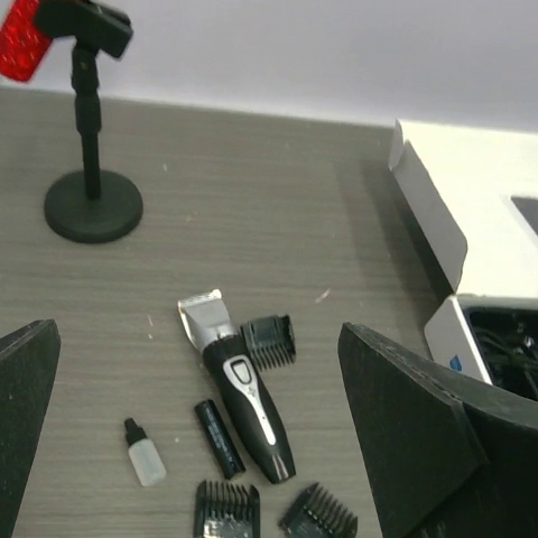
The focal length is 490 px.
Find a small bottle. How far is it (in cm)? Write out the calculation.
Location: (145, 458)
Edges: (128, 418), (156, 483)
Span in the image = √((156 − 128)² + (483 − 418)²) = 71 px
True span ≈ 5.4 cm
Depth = focal length × true span / span in the image = 490 × 5.4 / 71 = 37.3 cm
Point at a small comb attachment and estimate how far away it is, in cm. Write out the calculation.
Location: (228, 503)
Edges: (195, 509), (258, 509)
Span in the image = 258 − 195 = 63 px
True span ≈ 4.8 cm
Depth = focal length × true span / span in the image = 490 × 4.8 / 63 = 37.3 cm
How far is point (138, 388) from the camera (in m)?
0.43
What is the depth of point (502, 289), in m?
0.48
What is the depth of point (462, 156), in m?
0.61
